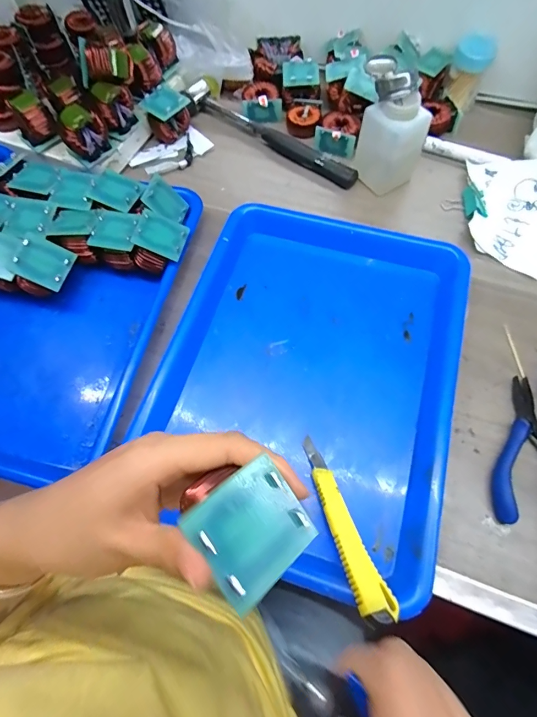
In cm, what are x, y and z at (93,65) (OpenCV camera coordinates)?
(-19.9, -33.2, 43.8)

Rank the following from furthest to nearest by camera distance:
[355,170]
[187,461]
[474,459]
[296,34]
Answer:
[296,34] → [355,170] → [474,459] → [187,461]

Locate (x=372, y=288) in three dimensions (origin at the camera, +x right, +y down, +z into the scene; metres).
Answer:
(0.108, -0.072, 0.399)

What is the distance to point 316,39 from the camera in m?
0.533

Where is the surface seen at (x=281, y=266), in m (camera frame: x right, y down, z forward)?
(0.014, -0.098, 0.412)

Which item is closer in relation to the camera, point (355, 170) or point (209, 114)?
point (355, 170)

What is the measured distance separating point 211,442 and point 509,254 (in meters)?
0.405

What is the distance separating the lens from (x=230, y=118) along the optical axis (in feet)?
1.696

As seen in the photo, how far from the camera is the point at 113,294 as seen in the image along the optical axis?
40.2 centimetres

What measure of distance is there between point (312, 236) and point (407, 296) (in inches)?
4.65

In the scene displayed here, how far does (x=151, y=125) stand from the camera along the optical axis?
50.3cm

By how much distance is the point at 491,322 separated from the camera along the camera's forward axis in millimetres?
385

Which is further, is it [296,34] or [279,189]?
[296,34]

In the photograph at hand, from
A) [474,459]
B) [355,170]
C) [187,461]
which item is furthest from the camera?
[355,170]

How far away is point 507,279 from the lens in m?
0.407

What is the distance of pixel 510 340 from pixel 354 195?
0.241 metres

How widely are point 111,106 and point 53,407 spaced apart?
348 millimetres

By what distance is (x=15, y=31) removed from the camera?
46.6 centimetres

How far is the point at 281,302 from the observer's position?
40.2cm

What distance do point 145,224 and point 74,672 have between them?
13.79 inches

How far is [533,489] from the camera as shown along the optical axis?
31.9cm

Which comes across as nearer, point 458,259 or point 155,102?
point 458,259

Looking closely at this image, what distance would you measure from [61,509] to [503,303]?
417mm
